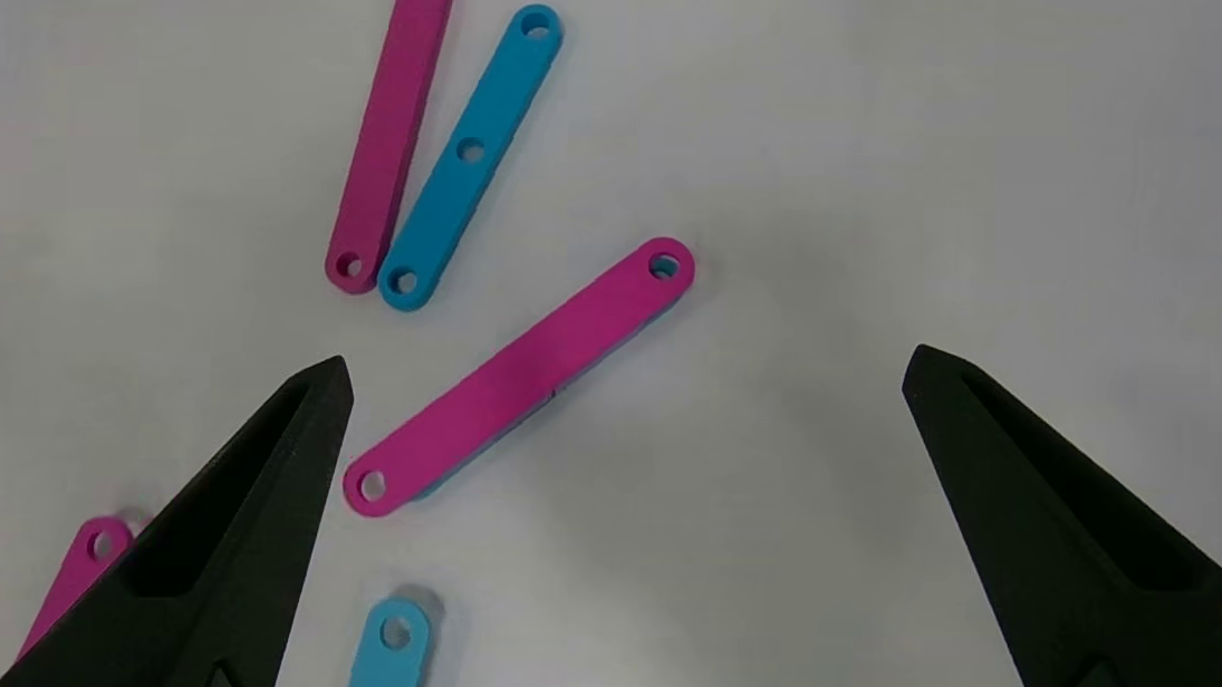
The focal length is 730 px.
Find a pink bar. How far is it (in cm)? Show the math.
Pixel: (366, 221)
Edges: (360, 133), (415, 147)
Size in the image = √((415 − 360)² + (147 − 133)²) = 57 px
Physical size ≈ 2.0 cm
Distance = focal length × physical size ÷ size in the image = 730 × 2.0 ÷ 57 = 25.6 cm
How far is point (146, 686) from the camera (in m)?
0.068
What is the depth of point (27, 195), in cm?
27.4
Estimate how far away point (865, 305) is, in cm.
22.8
